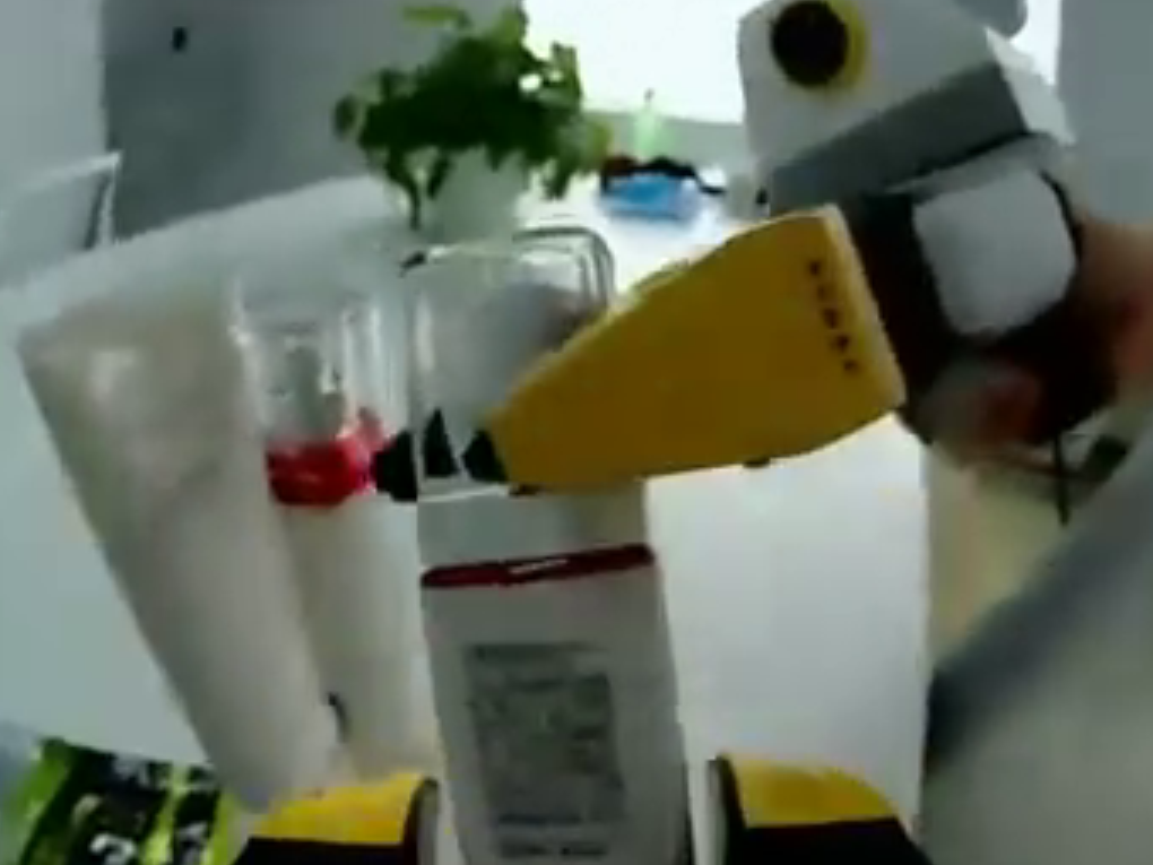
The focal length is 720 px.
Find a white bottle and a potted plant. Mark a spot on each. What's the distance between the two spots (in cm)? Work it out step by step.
White bottle: at (547, 639), depth ≈ 8.1 cm
Potted plant: at (473, 127), depth ≈ 88.3 cm
Difference across the image ≈ 44.3 cm
Depth difference = 88.3 − 8.1 = 80.2 cm
Total distance = √(difference across the image² + depth difference²) = √(44.3² + 80.2²) = 91.6 cm
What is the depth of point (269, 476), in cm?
17.5
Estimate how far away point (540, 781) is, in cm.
8.2
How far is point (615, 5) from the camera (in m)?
2.107
